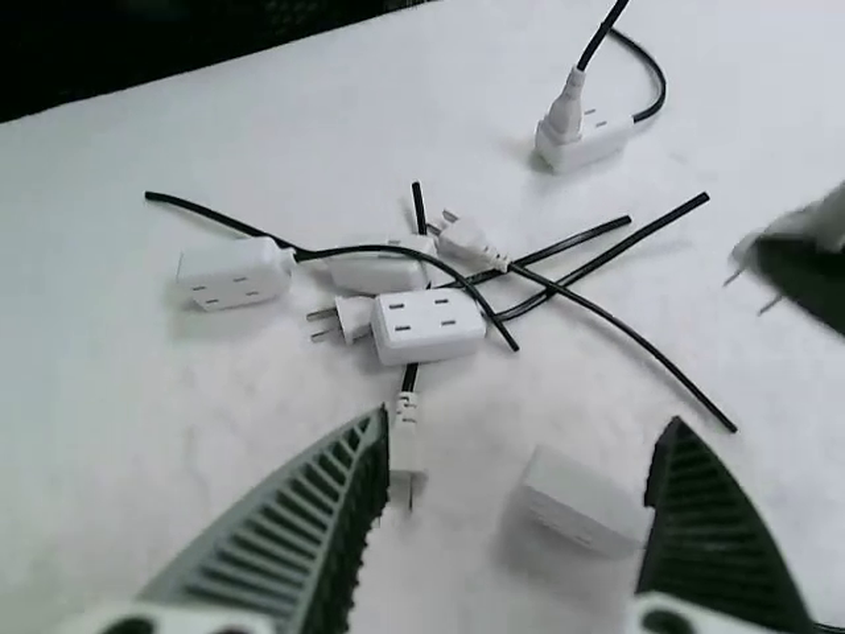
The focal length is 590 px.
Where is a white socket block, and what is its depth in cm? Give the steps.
Pixel: (580, 502)
Opposite edges: (567, 539), (600, 475)
Apparent size = sqrt((600 - 567)**2 + (539 - 475)**2) = 72 px
True size ~ 2.7 cm
Depth = focal length * true size / apparent size = 590 * 2.7 / 72 = 22.1 cm
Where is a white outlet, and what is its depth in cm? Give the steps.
Pixel: (429, 326)
Opposite edges: (373, 332), (485, 320)
Apparent size = sqrt((485 - 373)**2 + (332 - 320)**2) = 113 px
True size ~ 5.1 cm
Depth = focal length * true size / apparent size = 590 * 5.1 / 113 = 26.6 cm
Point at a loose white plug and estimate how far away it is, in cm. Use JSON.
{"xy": [407, 457], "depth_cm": 25.2}
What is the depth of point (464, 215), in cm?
31.7
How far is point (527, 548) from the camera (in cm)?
23.4
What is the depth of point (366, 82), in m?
0.395
